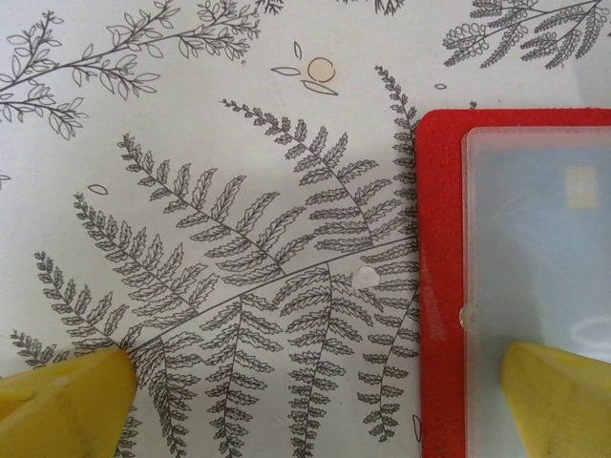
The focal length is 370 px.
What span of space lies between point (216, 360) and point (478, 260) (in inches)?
2.89

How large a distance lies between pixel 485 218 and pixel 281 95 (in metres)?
0.064

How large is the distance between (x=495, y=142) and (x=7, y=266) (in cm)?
13.2

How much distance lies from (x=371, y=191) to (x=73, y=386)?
81 mm

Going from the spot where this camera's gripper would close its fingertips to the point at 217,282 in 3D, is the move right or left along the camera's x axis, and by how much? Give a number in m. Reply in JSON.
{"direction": "left", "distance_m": 0.026}

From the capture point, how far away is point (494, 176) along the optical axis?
0.320 feet

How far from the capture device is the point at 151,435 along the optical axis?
9.5 centimetres

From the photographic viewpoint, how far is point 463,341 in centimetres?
9.6

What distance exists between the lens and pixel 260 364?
0.318ft

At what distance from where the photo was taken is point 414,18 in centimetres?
10.4

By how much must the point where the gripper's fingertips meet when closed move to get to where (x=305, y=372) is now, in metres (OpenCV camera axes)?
(-0.003, 0.003, 0.004)

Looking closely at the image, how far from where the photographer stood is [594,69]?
0.346 ft

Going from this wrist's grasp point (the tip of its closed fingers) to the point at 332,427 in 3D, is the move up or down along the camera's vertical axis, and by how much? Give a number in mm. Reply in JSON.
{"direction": "down", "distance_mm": 18}

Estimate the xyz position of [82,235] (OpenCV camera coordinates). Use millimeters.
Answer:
(-60, 1, 97)

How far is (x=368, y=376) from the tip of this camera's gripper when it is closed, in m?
0.015

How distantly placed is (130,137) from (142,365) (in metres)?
0.060

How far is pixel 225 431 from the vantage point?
96 millimetres

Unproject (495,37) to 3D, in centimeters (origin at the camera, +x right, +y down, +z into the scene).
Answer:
(5.3, -5.5, 10.5)

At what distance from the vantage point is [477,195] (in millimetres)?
97

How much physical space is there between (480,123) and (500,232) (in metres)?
0.029

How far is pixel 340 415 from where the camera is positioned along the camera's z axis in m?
0.097

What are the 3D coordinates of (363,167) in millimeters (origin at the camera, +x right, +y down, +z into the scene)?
(15, -17, 101)
